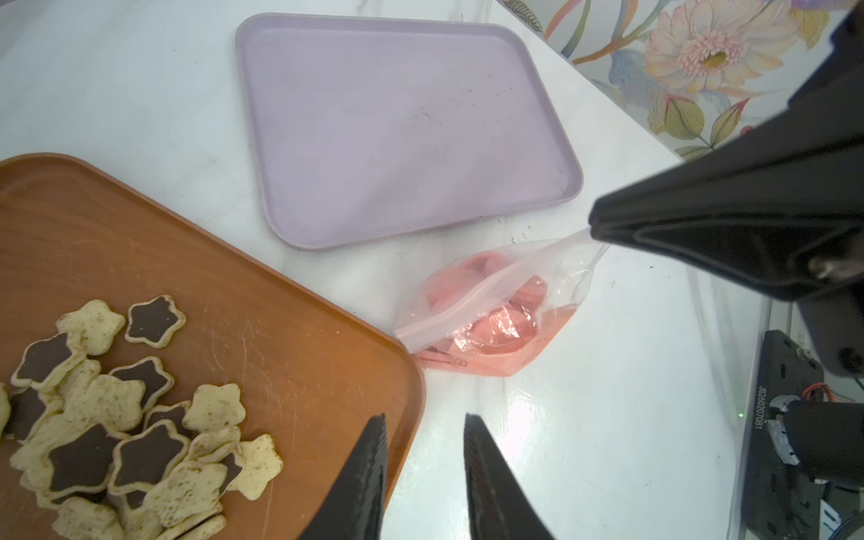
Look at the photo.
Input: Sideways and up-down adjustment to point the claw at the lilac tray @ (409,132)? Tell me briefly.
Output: Shift 1.7 cm left and 6.2 cm up.
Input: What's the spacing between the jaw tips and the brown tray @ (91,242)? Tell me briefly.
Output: The brown tray @ (91,242) is 24.6 cm away.
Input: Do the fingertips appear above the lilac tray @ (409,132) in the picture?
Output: No.
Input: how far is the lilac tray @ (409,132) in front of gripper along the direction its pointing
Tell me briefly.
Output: Close to 24.8 cm.
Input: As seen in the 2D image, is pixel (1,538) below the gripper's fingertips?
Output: Yes.
